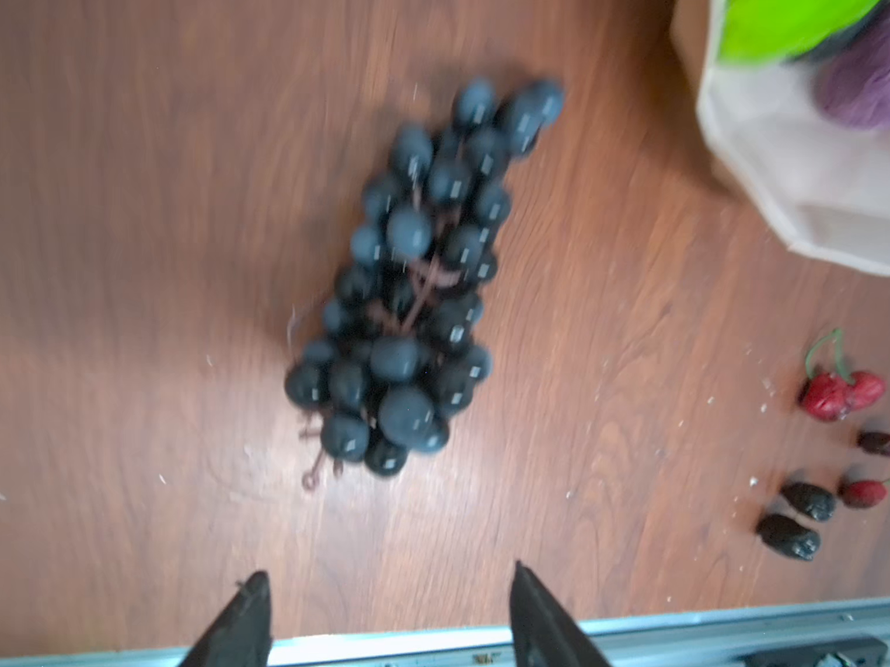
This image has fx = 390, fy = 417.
the small red fruit located at [829, 397] sideways correction:
right by 32.1 centimeters
the small red fruit located at [829, 397] depth:
28.7 centimeters
